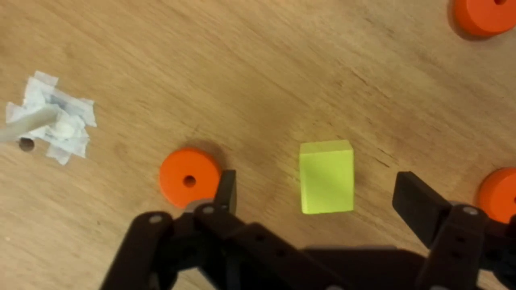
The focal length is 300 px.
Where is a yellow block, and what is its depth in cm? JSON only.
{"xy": [327, 181], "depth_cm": 15.6}
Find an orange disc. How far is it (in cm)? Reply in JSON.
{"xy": [189, 171], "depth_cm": 17.2}
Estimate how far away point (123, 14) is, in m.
0.16
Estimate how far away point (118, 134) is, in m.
0.18
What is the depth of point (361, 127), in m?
0.18
